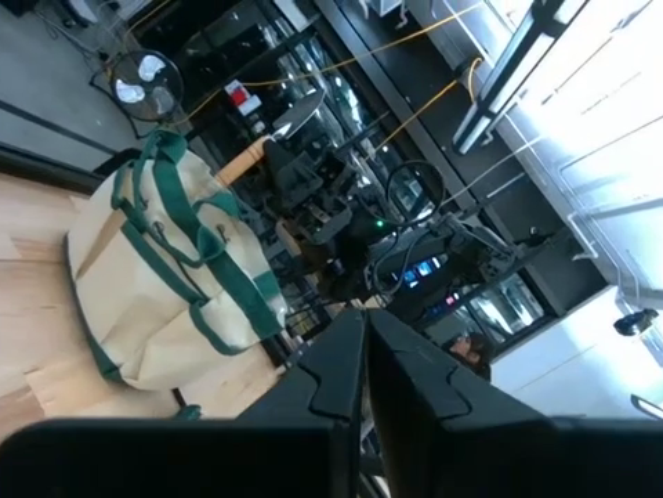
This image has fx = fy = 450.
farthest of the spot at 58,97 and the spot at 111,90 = spot at 111,90
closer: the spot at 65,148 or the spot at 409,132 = spot at 65,148
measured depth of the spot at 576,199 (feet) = 13.2
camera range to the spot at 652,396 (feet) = 12.8
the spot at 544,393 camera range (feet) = 12.9
